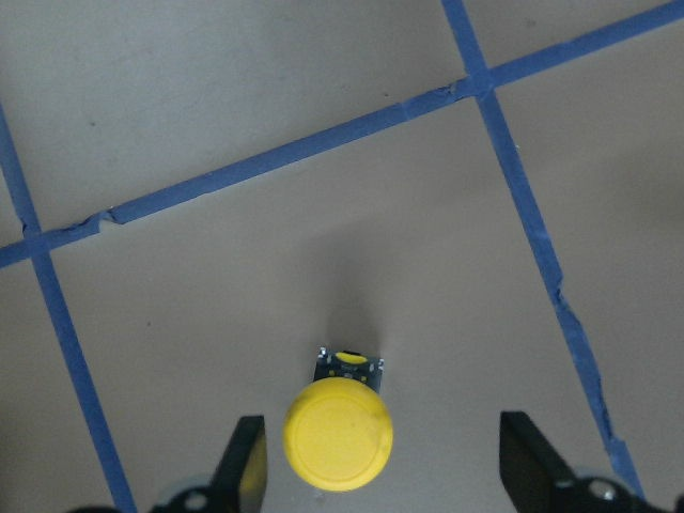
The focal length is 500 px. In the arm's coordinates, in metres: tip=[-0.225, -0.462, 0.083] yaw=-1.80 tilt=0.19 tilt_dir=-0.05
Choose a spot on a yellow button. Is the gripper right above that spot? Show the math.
Yellow button: at (338, 422)
Going straight down, the gripper lands at: (380, 428)
Offset right in the image ≈ -0.014 m
Offset up in the image ≈ 0.002 m
Image right, in the arm's axes = (cos(yaw), sin(yaw)) = (cos(-1.80), sin(-1.80)) = (-0.227, -0.974)
Image up, in the arm's axes = (-sin(yaw), cos(yaw)) = (0.974, -0.227)
Move = offset right * image right + offset up * image up = -0.014 * (-0.227, -0.974) + 0.002 * (0.974, -0.227) = (0.005, 0.013) m
Goal = tip + move = (-0.225, -0.462) + (0.005, 0.013) = (-0.220, -0.449) m
Length of the move = sqrt(0.005^2 + 0.013^2) = 0.014 m
Lined up (within 0.02 m)? 0.014 < 0.02, so yes
